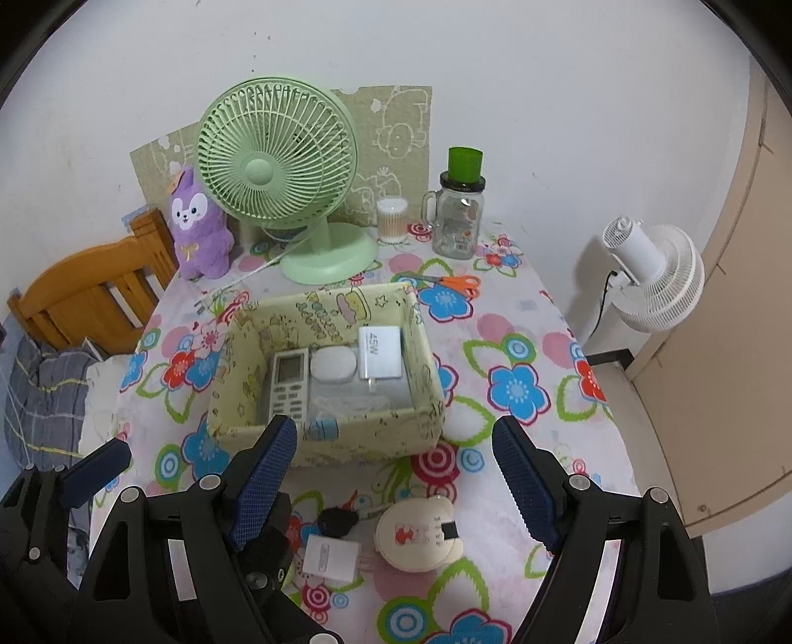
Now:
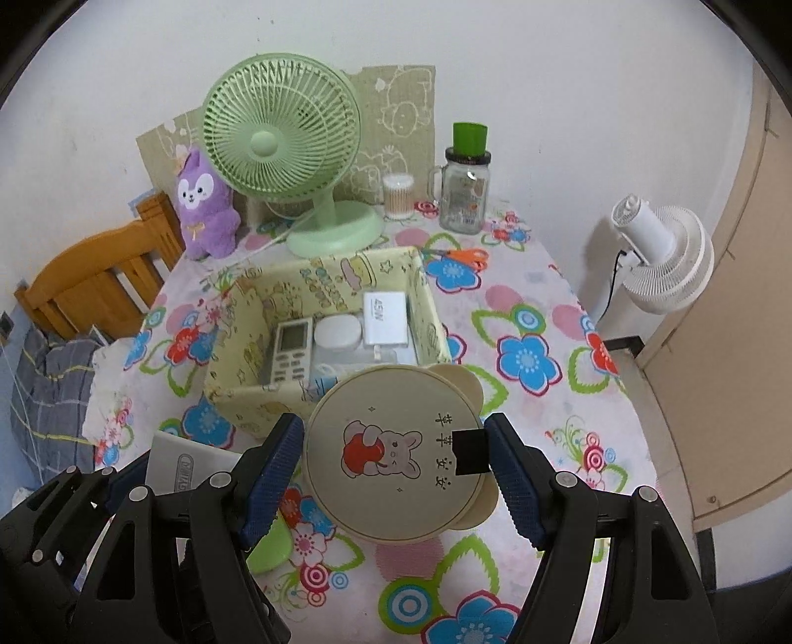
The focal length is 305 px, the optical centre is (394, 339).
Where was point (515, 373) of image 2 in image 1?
[505, 404]
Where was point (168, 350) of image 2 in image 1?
[164, 374]
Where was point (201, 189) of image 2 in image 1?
[195, 210]
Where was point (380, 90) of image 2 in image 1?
[376, 111]
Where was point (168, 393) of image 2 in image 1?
[166, 418]
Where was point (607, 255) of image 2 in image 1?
[597, 275]
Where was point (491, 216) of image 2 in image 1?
[484, 240]
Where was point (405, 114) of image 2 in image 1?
[400, 136]
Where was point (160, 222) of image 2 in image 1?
[154, 240]
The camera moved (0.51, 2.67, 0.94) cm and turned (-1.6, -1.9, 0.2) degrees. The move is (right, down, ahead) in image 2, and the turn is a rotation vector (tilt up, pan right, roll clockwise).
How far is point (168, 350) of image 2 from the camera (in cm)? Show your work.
Same point in image 1: (164, 374)
Lens distortion: too large to triangulate
Estimated depth ≈ 36.6 cm
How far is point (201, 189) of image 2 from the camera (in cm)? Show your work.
Same point in image 1: (195, 210)
Lens distortion: too large to triangulate
Estimated depth ≈ 41.5 cm
